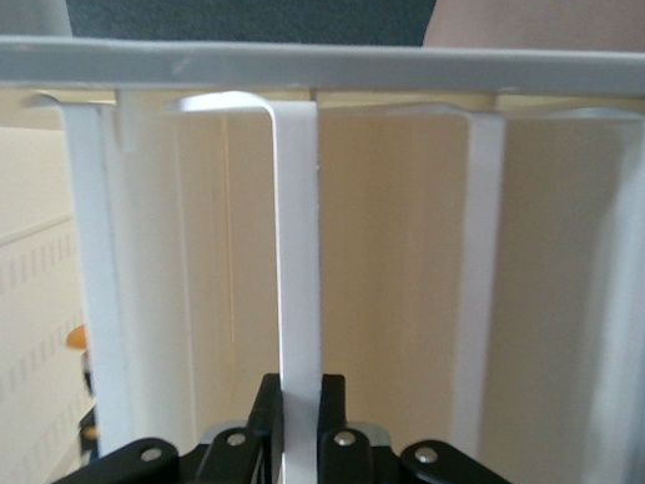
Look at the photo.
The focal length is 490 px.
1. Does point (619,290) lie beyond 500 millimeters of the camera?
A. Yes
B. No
B
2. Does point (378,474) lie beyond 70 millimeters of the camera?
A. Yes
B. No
A
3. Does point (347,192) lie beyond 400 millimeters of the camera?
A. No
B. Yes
A
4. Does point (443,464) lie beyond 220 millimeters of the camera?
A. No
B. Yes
A
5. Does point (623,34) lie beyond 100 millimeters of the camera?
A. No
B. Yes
B
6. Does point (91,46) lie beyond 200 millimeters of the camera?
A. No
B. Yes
A
